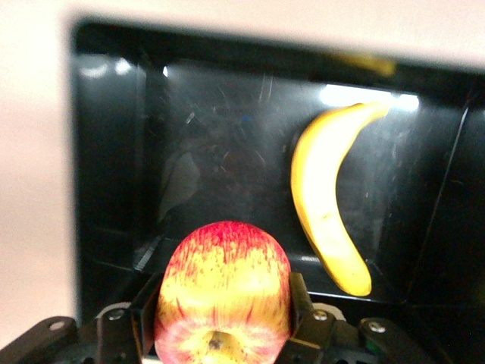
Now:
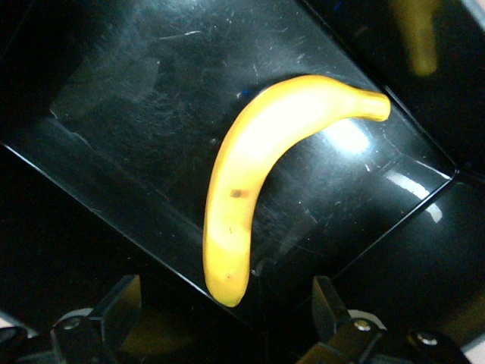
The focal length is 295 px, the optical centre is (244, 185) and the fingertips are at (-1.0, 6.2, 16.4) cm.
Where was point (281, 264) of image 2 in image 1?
[382, 244]
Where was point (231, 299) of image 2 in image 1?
[365, 289]
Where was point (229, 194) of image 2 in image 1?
[320, 220]
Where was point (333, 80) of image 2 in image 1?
[340, 110]
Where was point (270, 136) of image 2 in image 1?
[323, 170]
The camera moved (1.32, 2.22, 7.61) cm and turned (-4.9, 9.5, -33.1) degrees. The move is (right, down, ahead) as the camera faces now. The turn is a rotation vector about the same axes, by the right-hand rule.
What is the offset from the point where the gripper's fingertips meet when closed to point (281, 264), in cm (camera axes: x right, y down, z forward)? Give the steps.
Match in image 1: (382, 244)
Lens distortion: small
Without the rotation = (382, 244) rotated by (4.9, -9.5, 33.1) degrees = (284, 265)
Shift in x = 284 - 281 = 3 px, too small to triangulate
Depth by eye ≈ 24.8 cm
Right of the camera = (x - centre x) × depth / focal length = (281 - 244) × 24.8 / 295 = 3.1 cm
Down from the camera = (y - centre y) × depth / focal length = (264 - 185) × 24.8 / 295 = 6.6 cm
Offset = (right, down, depth) - fingertips = (3.1, 6.6, 24.8) - (-1.0, 6.2, 16.4) = (4.1, 0.4, 8.4) cm
If I closed now, would that point be between the fingertips? no
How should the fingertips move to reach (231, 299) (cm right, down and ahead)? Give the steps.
Match in image 1: (365, 289)
Lens distortion: small
Without the rotation = (365, 289) rotated by (4.9, -9.5, 33.1) degrees = (247, 292)
Shift in x = 247 - 231 = 16 px
Pixels from centre = 247 - 244 = 3 px
Depth = (focal length × move right - pixels from centre × move ahead) / shift = (295 × 1.32 - 3 × 7.61) / 16 = (389.4 - 22.83) / 16 = 366.57 / 16 = 22.9 cm
Right of the camera ≈ -1.0 cm
Down from the camera ≈ 9.0 cm
Offset = (right, down, depth) - fingertips = (-1.0, 9.0, 22.9) - (-1.0, 6.2, 16.4) = (0.0, 2.8, 6.5) cm
If I closed now, would that point be between the fingertips? no
